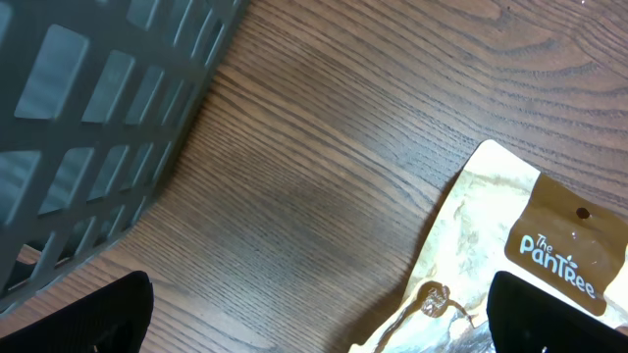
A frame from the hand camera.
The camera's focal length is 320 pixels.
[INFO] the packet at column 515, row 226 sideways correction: 5 inches right
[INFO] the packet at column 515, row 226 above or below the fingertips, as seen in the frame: above
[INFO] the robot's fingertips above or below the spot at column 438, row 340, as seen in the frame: above
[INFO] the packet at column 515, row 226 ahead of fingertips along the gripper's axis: 4 inches
